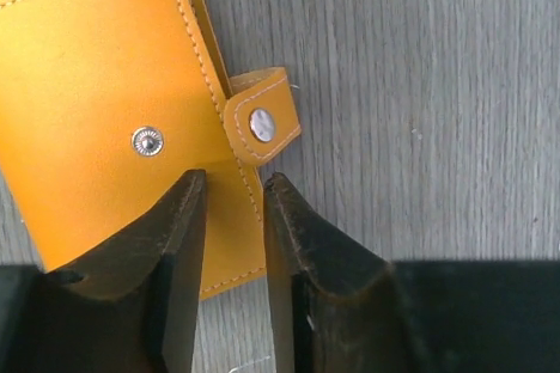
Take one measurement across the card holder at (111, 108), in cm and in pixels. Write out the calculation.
Actual size ≈ 8.6 cm
Opposite edges: (8, 184), (284, 70)
Size in the image = √((284 − 8)² + (184 − 70)²) = 299 px
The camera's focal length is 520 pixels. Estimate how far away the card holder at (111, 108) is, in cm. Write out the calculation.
Distance = focal length × actual size / size in the image = 520 × 8.6 / 299 = 15.0 cm
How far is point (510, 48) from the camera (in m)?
0.182
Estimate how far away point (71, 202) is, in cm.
14.8
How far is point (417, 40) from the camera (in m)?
0.178
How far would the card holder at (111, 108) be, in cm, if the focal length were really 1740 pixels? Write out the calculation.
Distance = focal length × actual size / size in the image = 1740 × 8.6 / 299 = 50.0 cm
